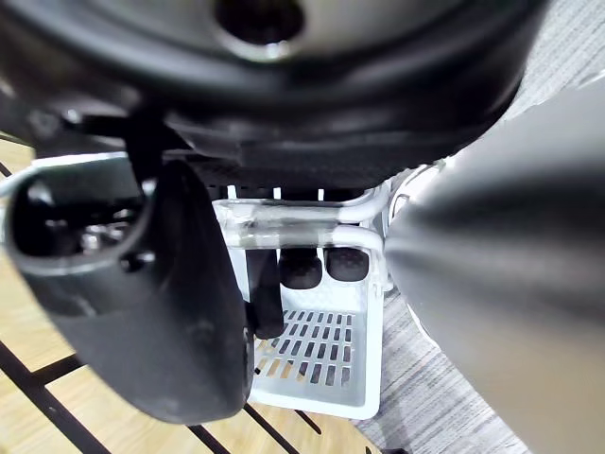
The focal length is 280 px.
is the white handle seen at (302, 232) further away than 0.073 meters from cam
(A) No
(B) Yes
B
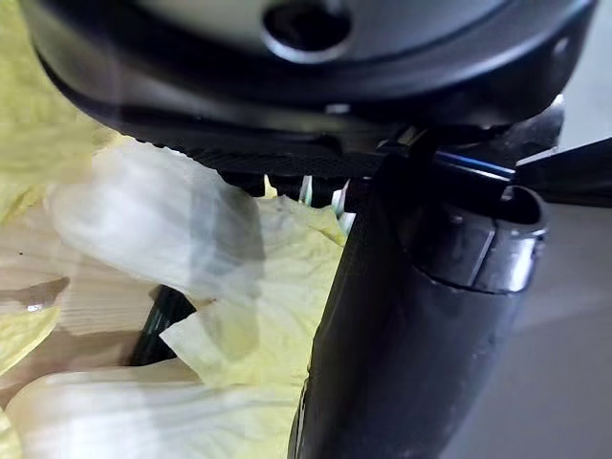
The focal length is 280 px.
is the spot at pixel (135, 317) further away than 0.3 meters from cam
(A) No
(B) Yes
A
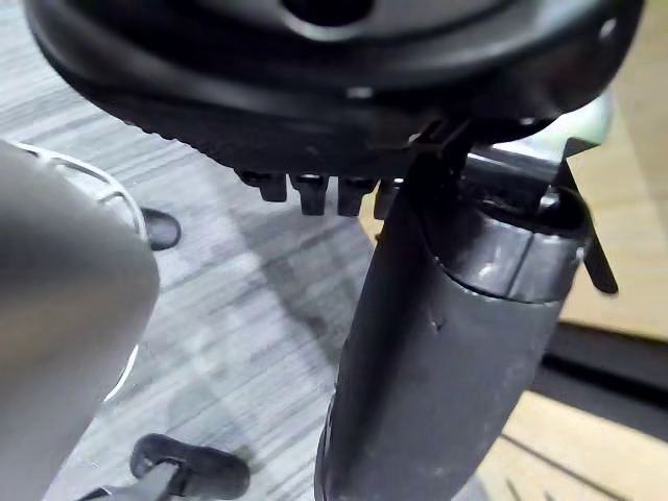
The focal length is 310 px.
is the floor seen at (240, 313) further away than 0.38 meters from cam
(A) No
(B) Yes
B
